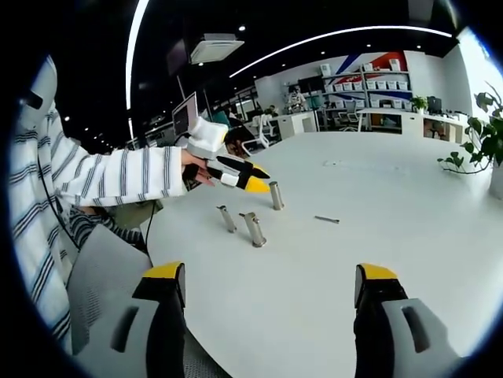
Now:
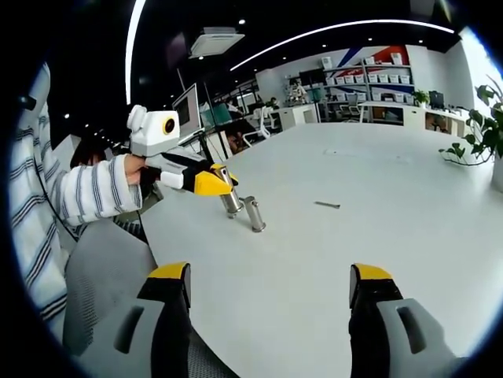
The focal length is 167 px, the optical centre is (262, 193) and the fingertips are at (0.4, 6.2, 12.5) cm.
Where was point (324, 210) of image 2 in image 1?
[324, 225]
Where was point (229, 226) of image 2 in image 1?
[229, 240]
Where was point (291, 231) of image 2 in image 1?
[292, 247]
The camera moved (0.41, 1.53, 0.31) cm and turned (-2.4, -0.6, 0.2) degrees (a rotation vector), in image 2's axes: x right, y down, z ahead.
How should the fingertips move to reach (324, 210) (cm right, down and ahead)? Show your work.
In image 1: (324, 225)
Lens distortion: small
Without the rotation = (324, 225) rotated by (2.4, 0.6, -0.2) degrees = (326, 218)
Parallax in y = 218 - 210 = 8 px, too small to triangulate
Estimated depth ≈ 29.3 cm
Right of the camera ≈ 11.6 cm
Down from the camera ≈ 3.3 cm
Offset = (right, down, depth) - fingertips = (11.6, 3.3, 29.3) - (0.4, 6.2, 12.5) = (11.2, -2.9, 16.8) cm
If I closed now, would that point be between the fingertips? no
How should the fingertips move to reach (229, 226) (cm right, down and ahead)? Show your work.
In image 1: (229, 240)
Lens distortion: small
Without the rotation = (229, 240) rotated by (2.4, 0.6, -0.2) degrees = (231, 233)
Parallax in y = 233 - 226 = 7 px, too small to triangulate
Estimated depth ≈ 32.9 cm
Right of the camera ≈ -6.7 cm
Down from the camera ≈ 6.7 cm
Offset = (right, down, depth) - fingertips = (-6.7, 6.7, 32.9) - (0.4, 6.2, 12.5) = (-7.1, 0.5, 20.4) cm
If I closed now, would that point be between the fingertips? no
